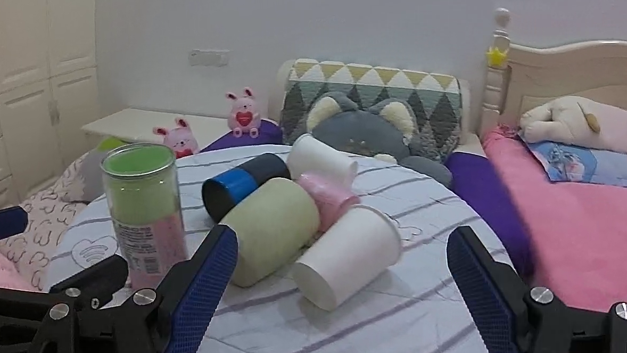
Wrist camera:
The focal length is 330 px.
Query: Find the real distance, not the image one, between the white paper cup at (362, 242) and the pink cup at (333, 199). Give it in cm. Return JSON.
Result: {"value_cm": 8.5}
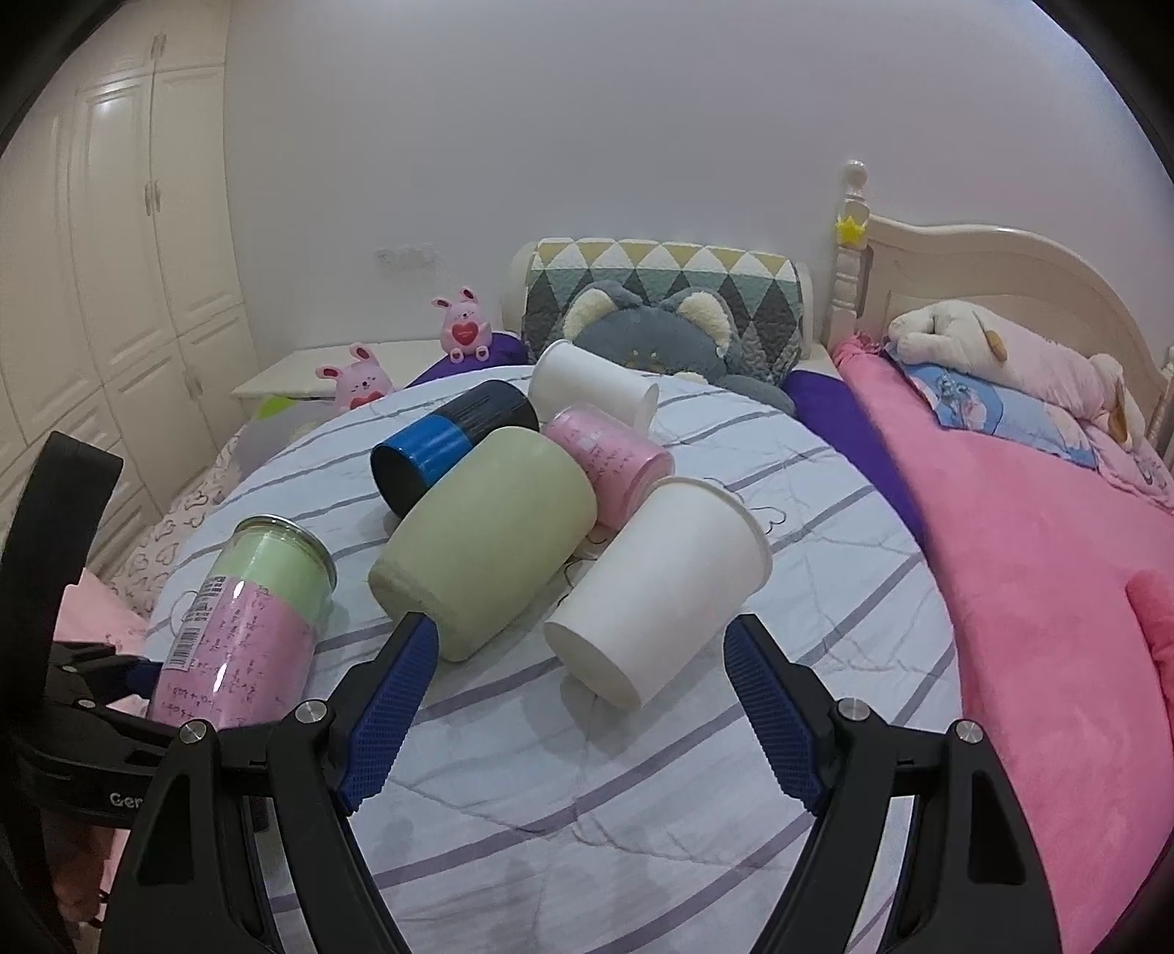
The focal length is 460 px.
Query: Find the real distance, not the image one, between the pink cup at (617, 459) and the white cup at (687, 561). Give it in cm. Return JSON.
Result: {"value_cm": 8.6}
